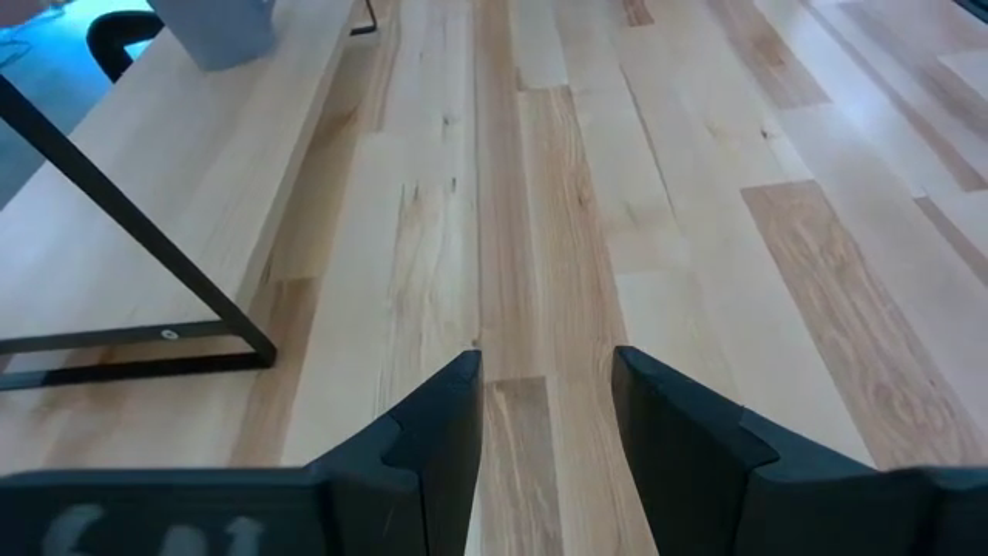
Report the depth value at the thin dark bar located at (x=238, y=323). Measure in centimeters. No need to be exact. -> 25 centimeters
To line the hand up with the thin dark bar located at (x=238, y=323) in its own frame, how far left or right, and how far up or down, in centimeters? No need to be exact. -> 14 centimeters left and 5 centimeters down
